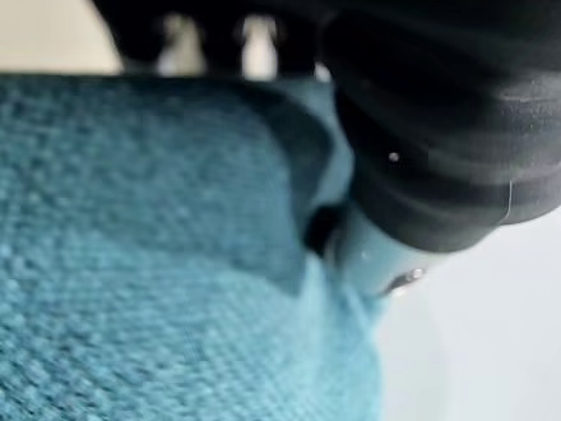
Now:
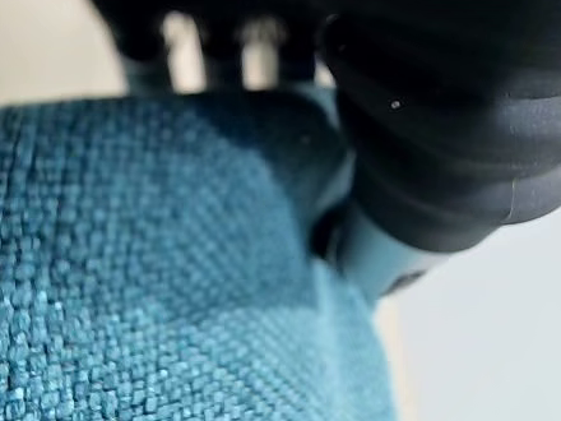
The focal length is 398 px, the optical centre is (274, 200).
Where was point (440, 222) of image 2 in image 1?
on the gripper
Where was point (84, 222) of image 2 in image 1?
moved
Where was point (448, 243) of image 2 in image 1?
on the gripper
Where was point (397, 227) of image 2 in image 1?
on the gripper
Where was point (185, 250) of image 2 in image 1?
moved
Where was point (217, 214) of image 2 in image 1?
moved
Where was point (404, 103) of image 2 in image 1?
on the gripper
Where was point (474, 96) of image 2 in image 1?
on the gripper
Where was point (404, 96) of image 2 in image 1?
on the gripper
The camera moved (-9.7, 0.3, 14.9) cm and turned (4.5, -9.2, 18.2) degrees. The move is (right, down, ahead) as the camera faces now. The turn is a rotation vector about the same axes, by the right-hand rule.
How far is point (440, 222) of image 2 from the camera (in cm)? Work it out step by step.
In image 1: it moves with the camera, so can't triangulate
Estimated depth ≈ 6.9 cm
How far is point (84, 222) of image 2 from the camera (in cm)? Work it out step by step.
In image 1: it moved, so can't triangulate
Estimated depth ≈ 7.0 cm
